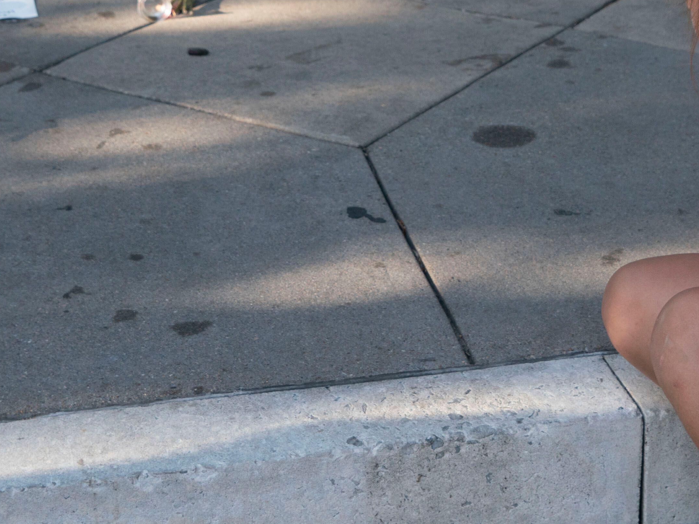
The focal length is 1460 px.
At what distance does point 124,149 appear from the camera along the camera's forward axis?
12.1 ft

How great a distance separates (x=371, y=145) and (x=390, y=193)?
300 mm

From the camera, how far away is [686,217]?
3279 millimetres

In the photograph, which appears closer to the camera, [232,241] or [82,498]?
[82,498]

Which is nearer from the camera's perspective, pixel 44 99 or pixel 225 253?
pixel 225 253

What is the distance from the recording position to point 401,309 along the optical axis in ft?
9.60

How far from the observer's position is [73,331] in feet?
9.42

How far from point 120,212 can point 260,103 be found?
74 cm

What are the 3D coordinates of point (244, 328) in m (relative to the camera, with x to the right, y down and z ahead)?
(-0.20, 0.13, 2.87)

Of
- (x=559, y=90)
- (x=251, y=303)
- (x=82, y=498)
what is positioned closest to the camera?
(x=82, y=498)

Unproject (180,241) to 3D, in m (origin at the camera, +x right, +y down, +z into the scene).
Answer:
(-0.37, -0.05, 3.22)

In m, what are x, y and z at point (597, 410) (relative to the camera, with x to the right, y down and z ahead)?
(0.42, 0.25, 2.49)

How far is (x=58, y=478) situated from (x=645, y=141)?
1.90m

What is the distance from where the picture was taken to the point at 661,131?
372 cm

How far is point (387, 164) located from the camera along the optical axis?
359cm

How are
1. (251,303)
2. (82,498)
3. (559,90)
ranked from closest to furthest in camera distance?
(82,498)
(251,303)
(559,90)

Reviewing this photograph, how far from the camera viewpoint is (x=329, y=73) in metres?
4.16

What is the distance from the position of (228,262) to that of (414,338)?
52 centimetres

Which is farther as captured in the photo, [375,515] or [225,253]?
[225,253]

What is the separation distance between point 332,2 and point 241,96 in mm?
856

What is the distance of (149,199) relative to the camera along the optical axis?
3.43 m

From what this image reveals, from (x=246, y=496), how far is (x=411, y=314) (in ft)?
2.10

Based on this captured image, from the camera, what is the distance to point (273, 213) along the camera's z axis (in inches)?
132
